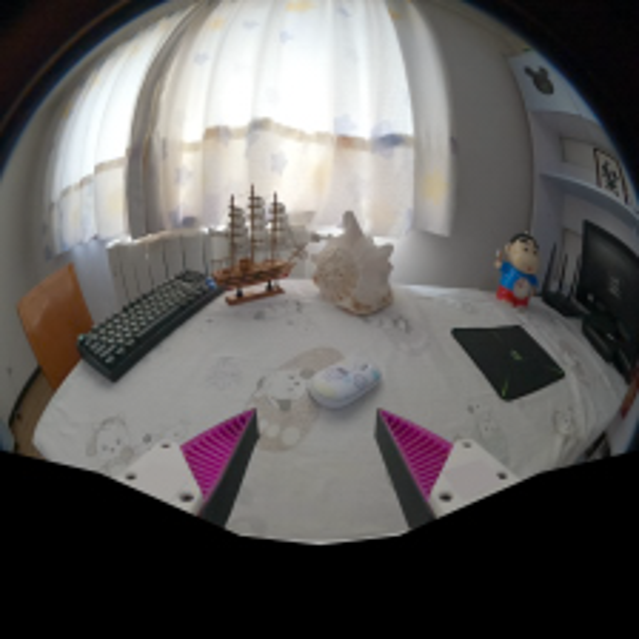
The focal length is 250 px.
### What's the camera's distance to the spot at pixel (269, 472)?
Depth: 20.3 cm.

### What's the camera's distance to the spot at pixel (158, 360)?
Depth: 32.2 cm.

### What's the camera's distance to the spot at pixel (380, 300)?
Depth: 51.1 cm.

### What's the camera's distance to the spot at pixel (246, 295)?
Depth: 52.6 cm.

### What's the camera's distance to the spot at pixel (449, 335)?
Depth: 43.8 cm.

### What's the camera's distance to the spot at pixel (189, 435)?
Depth: 22.4 cm.

